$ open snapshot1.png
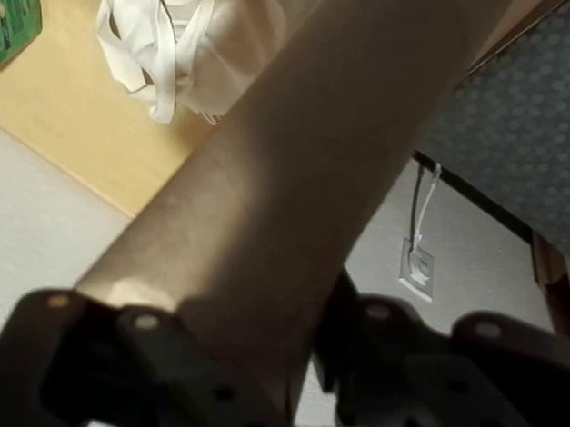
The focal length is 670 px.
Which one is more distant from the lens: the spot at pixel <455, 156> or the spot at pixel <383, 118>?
spot at pixel <455, 156>
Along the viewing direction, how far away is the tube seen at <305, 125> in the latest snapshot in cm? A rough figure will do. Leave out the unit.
15
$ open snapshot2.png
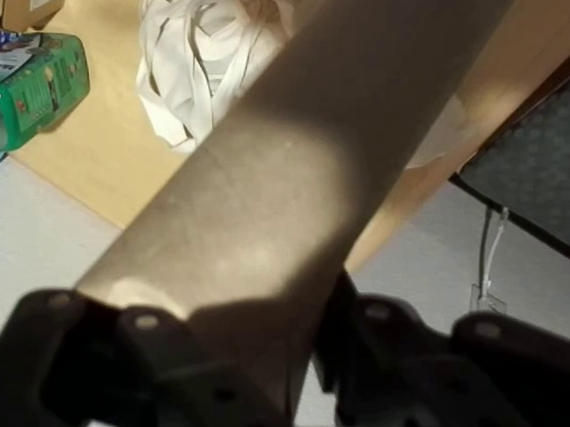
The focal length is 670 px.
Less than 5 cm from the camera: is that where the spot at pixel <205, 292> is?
no
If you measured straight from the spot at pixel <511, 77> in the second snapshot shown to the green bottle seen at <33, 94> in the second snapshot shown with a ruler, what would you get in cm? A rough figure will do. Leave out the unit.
47
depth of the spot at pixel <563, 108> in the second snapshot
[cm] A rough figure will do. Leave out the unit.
99
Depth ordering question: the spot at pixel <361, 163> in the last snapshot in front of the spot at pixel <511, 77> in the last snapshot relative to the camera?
yes
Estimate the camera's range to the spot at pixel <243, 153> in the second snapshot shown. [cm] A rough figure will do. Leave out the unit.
15
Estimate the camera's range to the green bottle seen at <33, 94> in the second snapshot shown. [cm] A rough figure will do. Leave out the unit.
66
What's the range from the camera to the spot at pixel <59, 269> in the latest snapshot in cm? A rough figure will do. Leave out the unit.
82
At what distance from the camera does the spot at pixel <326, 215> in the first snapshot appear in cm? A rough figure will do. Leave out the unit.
14
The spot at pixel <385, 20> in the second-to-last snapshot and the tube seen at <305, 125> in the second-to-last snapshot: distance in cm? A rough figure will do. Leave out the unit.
4
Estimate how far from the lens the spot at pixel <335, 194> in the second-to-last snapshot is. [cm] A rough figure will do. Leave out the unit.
15
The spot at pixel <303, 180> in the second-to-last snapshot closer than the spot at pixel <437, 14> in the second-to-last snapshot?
yes
